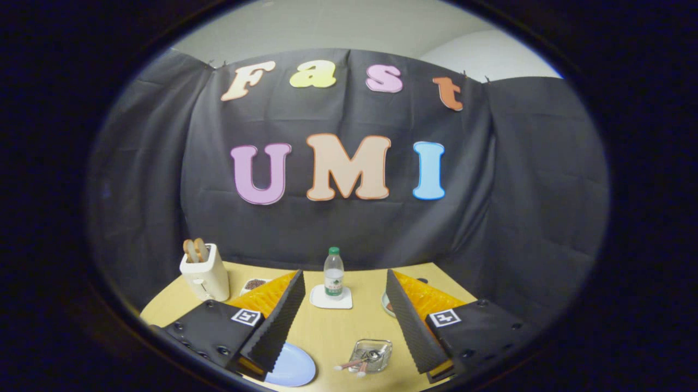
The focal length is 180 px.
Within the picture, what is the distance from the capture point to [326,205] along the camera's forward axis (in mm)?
755

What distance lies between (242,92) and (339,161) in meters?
0.702

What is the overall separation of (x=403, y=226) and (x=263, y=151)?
0.744 metres

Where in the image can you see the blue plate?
[294, 367]

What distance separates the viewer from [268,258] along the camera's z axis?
2.482 feet

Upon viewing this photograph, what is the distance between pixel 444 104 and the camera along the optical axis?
75.6 centimetres

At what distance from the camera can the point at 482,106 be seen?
0.740 meters

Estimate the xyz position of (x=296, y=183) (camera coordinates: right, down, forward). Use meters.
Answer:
(-0.237, -0.099, 0.728)

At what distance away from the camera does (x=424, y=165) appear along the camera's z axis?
778 millimetres

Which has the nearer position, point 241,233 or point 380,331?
point 380,331

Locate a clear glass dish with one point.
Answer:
(372, 355)

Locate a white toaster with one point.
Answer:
(205, 271)

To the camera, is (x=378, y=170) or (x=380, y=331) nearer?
(x=380, y=331)

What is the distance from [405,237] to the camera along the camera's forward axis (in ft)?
2.626

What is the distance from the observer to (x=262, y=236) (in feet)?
2.428

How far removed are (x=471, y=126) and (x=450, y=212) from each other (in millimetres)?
598

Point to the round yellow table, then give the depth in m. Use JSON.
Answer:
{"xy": [338, 332], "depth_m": 0.359}

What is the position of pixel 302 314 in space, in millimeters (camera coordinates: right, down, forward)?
(-149, 383, 419)

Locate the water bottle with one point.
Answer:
(334, 274)

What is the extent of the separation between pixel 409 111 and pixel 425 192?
47.1 cm

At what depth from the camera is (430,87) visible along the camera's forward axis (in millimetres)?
737
